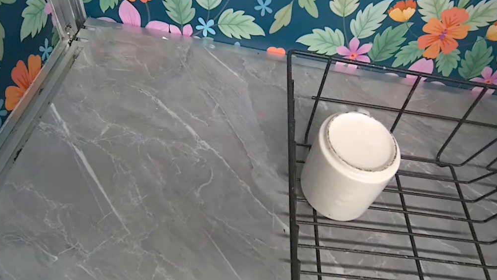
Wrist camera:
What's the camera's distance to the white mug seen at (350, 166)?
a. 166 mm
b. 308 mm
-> b
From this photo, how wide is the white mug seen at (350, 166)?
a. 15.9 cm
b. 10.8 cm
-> b
